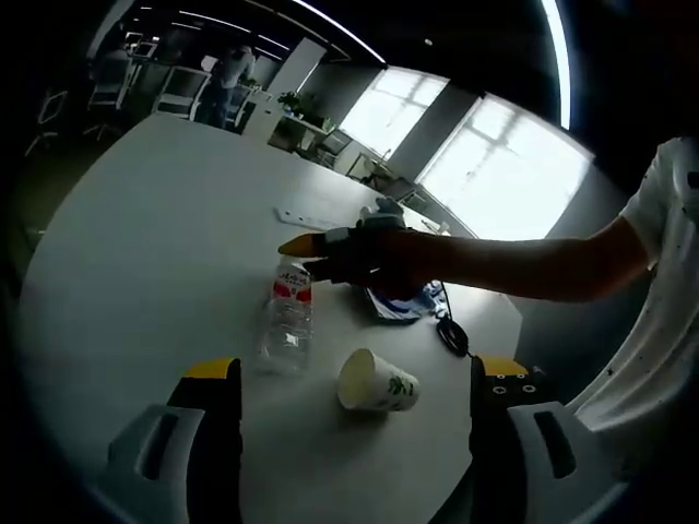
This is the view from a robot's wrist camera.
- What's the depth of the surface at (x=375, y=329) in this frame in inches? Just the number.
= 14.7
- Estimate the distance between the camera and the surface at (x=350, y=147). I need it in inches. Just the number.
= 124.5
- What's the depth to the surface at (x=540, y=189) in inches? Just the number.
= 73.1
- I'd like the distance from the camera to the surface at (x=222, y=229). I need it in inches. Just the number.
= 12.9
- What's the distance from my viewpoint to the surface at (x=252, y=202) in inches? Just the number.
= 17.6
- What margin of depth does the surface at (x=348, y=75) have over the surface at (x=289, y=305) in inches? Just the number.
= 155.4
